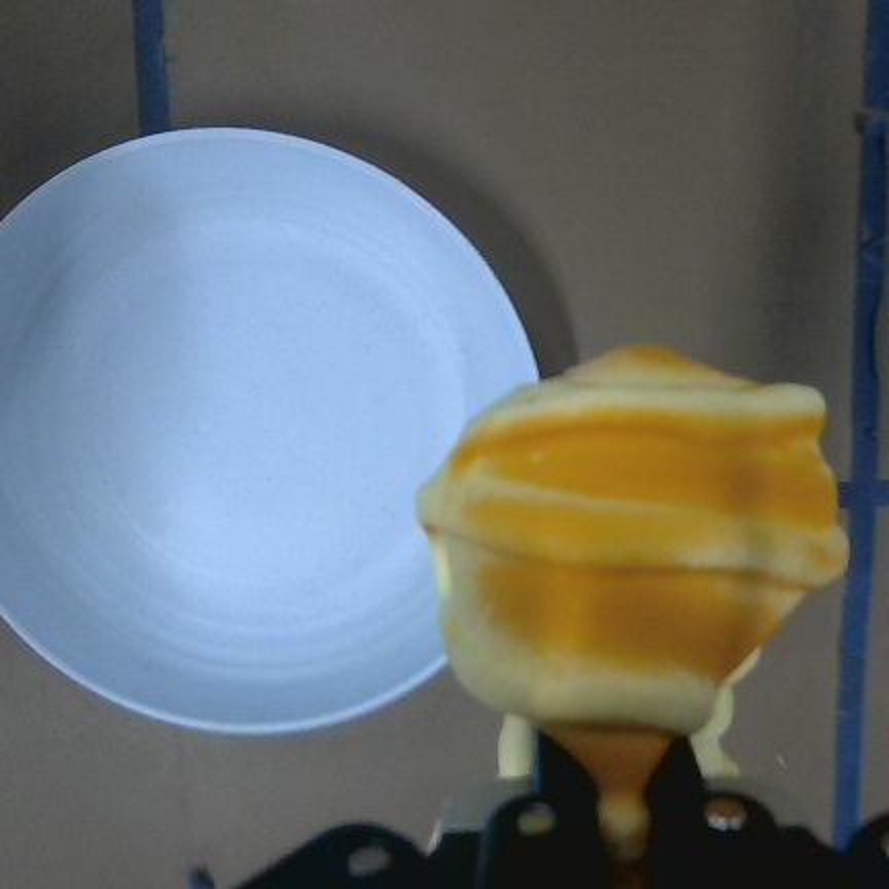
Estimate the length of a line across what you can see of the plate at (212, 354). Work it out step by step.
Physical size: about 19.8 cm
Opposite edges: (124, 705), (305, 140)
Size in pixels = sqrt((305 - 124)^2 + (705 - 140)^2) = 593 px
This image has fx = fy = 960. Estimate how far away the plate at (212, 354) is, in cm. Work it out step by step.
Depth = focal length * physical size / size in pixels = 960 * 19.8 / 593 = 32.1 cm
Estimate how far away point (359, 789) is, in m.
0.354
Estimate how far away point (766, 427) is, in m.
0.145
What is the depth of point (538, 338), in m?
0.328
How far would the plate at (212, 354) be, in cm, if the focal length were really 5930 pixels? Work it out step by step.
Depth = focal length * physical size / size in pixels = 5930 * 19.8 / 593 = 198.0 cm
